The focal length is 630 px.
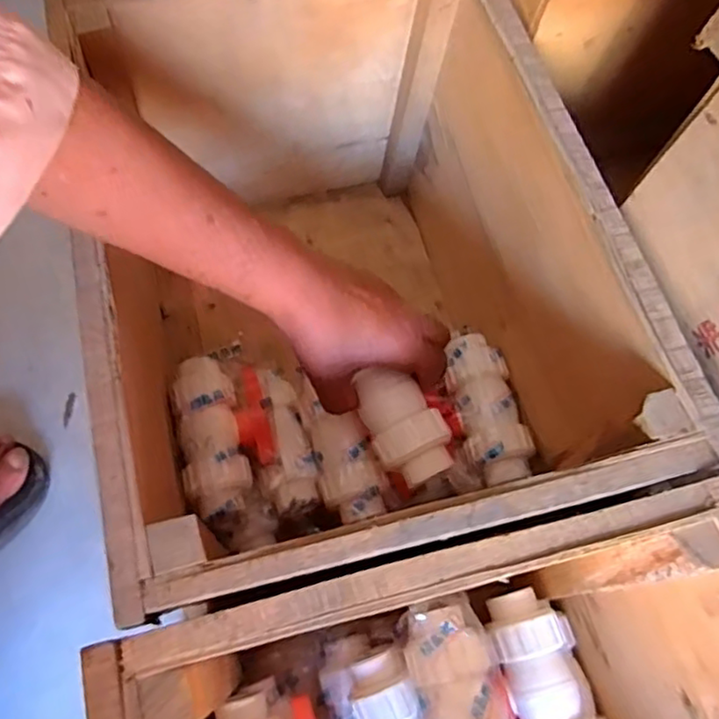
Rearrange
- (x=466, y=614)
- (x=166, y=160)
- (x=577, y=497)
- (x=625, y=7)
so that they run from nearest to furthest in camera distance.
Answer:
(x=166, y=160), (x=577, y=497), (x=466, y=614), (x=625, y=7)

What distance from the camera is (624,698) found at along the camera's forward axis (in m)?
0.449

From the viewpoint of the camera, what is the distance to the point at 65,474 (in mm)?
544

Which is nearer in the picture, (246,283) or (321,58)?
(246,283)

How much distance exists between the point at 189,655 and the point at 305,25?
446mm

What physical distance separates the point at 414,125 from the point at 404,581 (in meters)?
0.438

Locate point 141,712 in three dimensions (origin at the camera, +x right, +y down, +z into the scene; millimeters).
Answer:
(-90, 145, 257)

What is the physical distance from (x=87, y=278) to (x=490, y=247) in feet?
1.104

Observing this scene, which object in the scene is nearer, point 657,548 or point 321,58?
point 657,548

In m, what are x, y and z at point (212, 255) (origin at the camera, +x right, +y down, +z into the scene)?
(-0.075, -0.053, 0.315)

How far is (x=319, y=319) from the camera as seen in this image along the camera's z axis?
370mm

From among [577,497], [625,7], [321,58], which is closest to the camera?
[577,497]

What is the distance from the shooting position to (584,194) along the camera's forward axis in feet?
1.287

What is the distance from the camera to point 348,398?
16.70 inches

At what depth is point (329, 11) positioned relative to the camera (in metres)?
0.481

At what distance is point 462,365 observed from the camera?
1.698ft

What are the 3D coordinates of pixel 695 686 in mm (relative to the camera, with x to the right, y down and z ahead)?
(184, 181, 370)

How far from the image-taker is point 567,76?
501mm

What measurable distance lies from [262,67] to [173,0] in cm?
10.4

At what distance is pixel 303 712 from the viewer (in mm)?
418

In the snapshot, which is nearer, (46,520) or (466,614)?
(466,614)

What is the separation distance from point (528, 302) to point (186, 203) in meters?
0.293

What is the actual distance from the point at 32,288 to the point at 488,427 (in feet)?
1.411
